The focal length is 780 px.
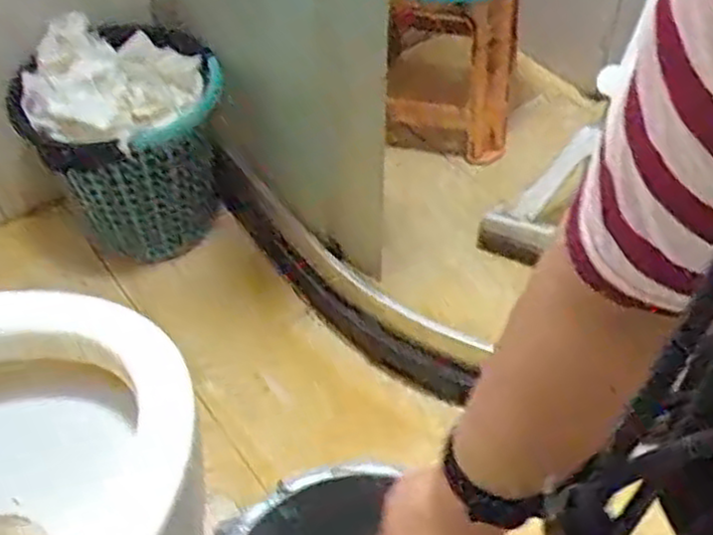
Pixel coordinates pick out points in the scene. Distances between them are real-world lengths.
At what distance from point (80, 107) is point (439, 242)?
70.2 centimetres

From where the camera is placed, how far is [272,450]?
1069 mm

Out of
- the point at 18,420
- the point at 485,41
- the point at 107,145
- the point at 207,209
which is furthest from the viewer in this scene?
the point at 485,41

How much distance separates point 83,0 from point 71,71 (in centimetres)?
50.8

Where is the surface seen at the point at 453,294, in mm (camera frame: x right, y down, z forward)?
(195, 55, 1565)

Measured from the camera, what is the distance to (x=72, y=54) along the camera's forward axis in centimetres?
114.1

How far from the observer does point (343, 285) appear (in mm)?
1157

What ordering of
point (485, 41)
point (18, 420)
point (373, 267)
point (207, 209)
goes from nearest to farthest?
point (18, 420) < point (207, 209) < point (485, 41) < point (373, 267)

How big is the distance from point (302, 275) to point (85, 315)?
520 mm

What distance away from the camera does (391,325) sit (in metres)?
1.129

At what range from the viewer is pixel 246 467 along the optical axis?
1.045 meters

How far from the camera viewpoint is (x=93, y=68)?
1130 mm

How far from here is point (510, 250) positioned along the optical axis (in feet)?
4.225

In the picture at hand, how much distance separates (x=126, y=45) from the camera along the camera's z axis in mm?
1197

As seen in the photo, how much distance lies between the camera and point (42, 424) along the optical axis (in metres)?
0.726

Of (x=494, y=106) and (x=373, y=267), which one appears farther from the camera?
(x=373, y=267)

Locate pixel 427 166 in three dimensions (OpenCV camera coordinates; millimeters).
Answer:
(127, -181, 1406)

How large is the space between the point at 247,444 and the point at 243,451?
0.041ft

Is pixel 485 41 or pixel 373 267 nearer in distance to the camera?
pixel 485 41

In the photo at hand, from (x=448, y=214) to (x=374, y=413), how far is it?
0.516m

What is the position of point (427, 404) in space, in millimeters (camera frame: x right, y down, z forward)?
(100, 193, 1101)

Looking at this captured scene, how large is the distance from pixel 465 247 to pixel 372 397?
1.737 feet
